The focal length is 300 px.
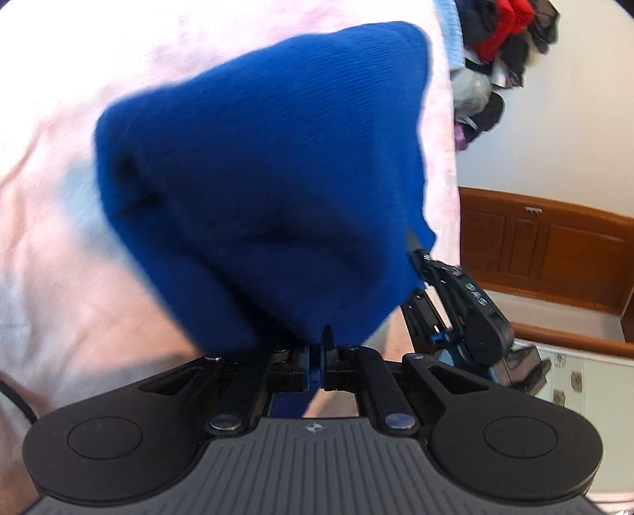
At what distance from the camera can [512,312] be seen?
6.920 feet

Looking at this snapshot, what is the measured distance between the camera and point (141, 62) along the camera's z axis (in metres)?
0.071

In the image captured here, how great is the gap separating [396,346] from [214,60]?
34.1 centimetres

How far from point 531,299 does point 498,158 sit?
4.176 ft

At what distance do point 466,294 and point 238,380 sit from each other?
187 millimetres

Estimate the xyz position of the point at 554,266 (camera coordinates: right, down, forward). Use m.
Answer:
(1.977, 0.016, 1.849)

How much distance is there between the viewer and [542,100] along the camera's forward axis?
1.315 metres

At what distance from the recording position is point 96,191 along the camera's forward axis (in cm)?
7.3

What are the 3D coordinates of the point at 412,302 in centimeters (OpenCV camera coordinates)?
(9.9, 3.8, 28.3)

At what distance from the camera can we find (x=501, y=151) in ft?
5.707

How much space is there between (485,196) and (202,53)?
2.376 metres

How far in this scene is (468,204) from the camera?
2093 mm

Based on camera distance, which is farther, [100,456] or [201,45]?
[201,45]

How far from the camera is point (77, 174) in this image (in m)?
0.066

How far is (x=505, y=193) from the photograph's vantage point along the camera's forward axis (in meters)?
1.874

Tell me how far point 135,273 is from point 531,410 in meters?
0.127

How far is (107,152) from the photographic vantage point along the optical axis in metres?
0.069

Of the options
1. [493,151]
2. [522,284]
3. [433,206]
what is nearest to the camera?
[433,206]

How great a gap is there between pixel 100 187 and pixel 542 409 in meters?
0.141

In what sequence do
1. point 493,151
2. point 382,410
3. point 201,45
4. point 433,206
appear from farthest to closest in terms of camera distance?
point 493,151 → point 433,206 → point 201,45 → point 382,410

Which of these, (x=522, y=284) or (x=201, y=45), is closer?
(x=201, y=45)

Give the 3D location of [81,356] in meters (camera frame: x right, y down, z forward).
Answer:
(-0.078, 0.031, 0.074)
